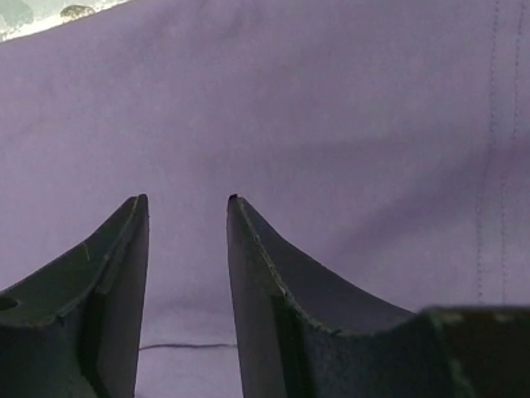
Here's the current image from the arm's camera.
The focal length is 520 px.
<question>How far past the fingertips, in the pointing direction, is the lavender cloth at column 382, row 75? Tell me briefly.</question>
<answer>Around 0.050 m forward.</answer>
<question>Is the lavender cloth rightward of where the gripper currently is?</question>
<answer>yes</answer>
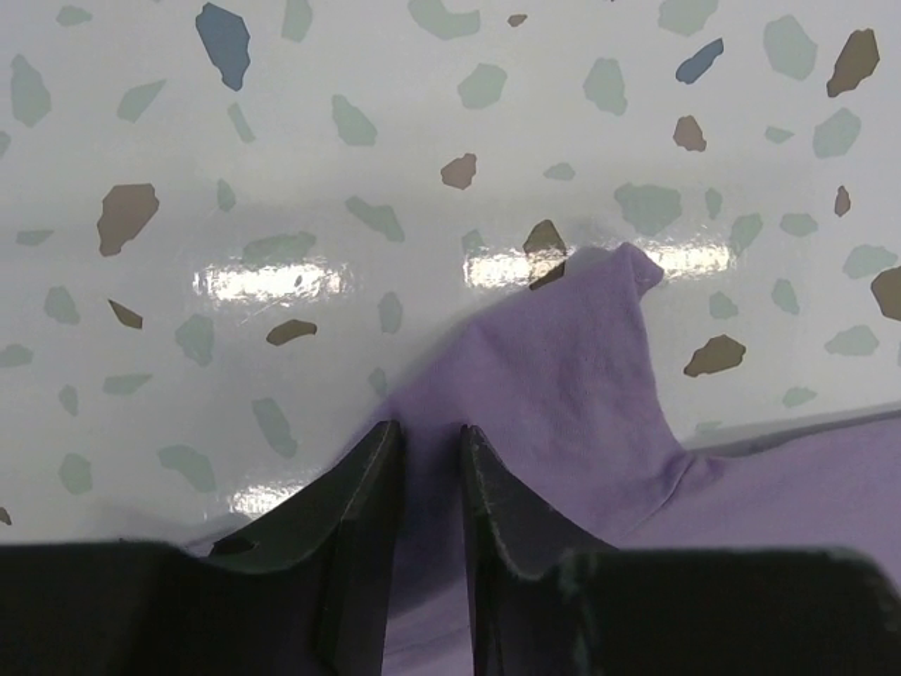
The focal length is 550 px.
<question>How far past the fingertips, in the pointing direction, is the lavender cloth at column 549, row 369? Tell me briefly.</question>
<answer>Around 0.018 m forward.</answer>
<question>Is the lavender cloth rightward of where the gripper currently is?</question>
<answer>yes</answer>
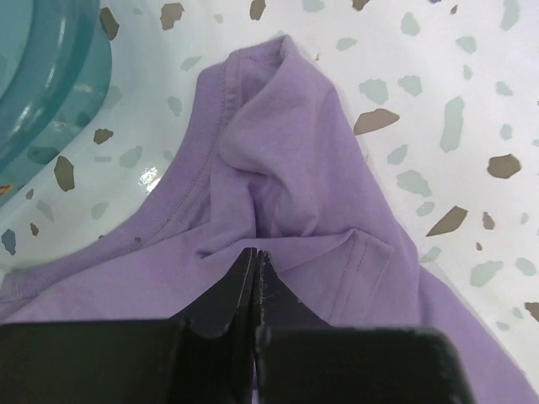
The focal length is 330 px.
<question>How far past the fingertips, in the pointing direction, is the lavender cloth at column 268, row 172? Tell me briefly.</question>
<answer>Around 0.044 m forward.</answer>
